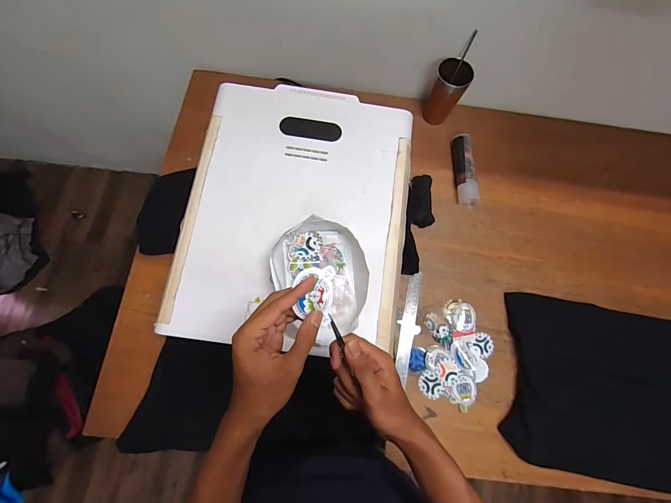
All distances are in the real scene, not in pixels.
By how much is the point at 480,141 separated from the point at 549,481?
805 millimetres

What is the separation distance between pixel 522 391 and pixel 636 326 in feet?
1.52

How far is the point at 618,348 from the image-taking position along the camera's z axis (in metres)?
0.89

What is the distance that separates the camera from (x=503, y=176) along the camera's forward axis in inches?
33.81

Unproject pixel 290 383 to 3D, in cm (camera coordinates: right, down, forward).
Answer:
(-4.4, 13.1, 31.2)

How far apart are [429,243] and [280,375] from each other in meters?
0.55

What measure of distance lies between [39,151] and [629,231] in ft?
8.29

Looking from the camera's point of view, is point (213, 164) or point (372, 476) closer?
point (372, 476)

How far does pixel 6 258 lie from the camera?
147.8cm

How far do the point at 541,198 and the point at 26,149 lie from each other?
2.34m

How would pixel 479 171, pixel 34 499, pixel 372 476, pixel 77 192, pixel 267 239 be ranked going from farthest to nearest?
1. pixel 77 192
2. pixel 34 499
3. pixel 479 171
4. pixel 267 239
5. pixel 372 476

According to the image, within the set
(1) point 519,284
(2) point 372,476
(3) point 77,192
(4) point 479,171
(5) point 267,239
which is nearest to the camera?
(2) point 372,476

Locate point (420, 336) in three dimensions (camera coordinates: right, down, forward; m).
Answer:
(0.188, 0.189, 0.705)

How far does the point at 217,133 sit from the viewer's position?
619 millimetres

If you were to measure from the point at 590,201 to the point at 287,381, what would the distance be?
956 mm

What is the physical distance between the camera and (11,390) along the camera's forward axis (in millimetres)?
657

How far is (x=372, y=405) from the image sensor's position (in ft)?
1.09

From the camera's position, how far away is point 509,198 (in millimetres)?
802

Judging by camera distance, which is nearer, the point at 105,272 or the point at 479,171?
the point at 479,171

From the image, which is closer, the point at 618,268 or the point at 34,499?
the point at 618,268

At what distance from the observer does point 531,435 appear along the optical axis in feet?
2.11

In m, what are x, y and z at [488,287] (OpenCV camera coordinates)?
(0.358, 0.084, 0.740)

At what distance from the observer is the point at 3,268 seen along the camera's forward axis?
1.47 meters
